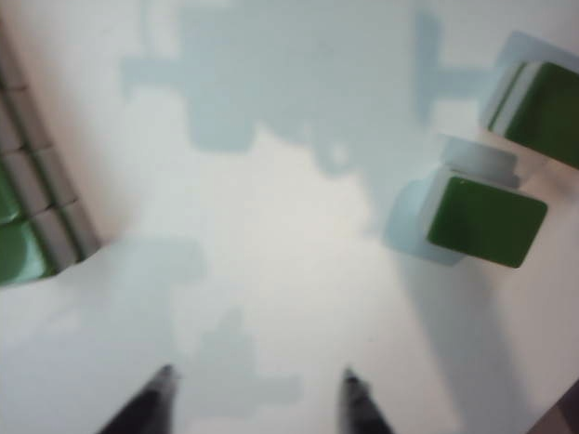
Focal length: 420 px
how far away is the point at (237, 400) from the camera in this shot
approximately 11.3 inches
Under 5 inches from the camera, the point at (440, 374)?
no
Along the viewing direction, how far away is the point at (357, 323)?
approximately 10.2 inches
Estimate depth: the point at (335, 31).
approximately 8.1 inches
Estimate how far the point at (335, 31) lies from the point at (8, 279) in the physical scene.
approximately 8.2 inches
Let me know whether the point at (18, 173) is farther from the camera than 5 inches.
yes
